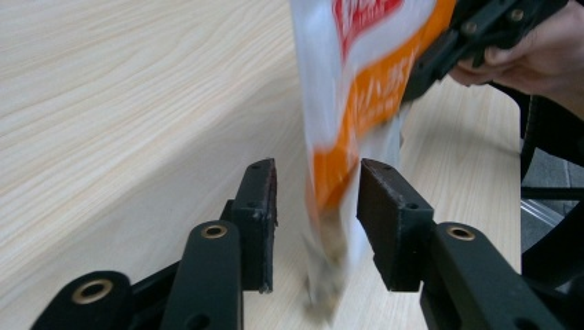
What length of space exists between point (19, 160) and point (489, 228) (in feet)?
1.14

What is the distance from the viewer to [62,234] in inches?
6.51

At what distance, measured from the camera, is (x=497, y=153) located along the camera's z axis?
1.053 feet

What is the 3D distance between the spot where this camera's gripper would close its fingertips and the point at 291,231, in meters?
0.10

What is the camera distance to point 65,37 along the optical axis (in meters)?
0.26

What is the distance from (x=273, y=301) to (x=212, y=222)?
0.12m

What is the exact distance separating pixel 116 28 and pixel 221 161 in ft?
0.60

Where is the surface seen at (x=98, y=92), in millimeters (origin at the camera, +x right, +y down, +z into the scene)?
(-150, -56, 230)

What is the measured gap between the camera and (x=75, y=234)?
0.548ft

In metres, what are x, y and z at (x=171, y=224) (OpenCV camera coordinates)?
(-0.075, 0.037, 0.185)

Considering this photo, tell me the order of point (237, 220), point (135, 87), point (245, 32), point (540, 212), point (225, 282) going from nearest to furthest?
point (225, 282)
point (237, 220)
point (135, 87)
point (245, 32)
point (540, 212)

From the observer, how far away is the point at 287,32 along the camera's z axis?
1.176 feet

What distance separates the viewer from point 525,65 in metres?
0.21

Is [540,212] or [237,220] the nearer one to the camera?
[237,220]

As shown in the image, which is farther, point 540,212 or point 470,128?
point 540,212

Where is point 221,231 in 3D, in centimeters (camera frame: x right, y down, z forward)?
(-1.7, 1.6, 7.2)

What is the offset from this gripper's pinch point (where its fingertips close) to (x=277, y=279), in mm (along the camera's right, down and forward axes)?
(-18, 62, 68)

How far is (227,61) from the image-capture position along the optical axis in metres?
0.29

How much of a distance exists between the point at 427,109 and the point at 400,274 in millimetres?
301

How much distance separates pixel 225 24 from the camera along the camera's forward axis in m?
0.33

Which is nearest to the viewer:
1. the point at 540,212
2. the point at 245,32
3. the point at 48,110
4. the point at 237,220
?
the point at 237,220

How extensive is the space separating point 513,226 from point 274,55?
0.922 feet

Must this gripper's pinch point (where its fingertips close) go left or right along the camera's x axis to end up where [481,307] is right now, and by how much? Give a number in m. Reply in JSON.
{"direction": "right", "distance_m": 0.022}

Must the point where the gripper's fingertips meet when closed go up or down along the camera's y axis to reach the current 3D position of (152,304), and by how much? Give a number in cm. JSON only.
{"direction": "down", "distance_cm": 2.3}

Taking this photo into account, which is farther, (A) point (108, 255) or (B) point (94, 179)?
(B) point (94, 179)

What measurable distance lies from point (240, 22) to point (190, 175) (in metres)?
0.22

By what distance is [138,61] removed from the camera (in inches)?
10.37
